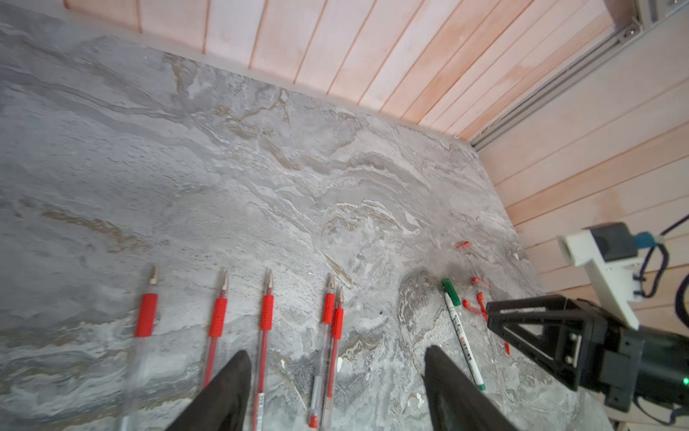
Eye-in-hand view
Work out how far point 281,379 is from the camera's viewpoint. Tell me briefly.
Somewhere near 0.220 m.
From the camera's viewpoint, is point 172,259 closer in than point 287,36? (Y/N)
Y.
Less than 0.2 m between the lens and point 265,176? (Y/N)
N.
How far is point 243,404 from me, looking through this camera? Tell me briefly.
Close to 0.085 m.
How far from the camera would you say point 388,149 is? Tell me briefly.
About 0.459 m.
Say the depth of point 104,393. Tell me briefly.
0.162 m or so.
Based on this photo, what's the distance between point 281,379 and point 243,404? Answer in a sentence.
My estimate is 0.155 m.
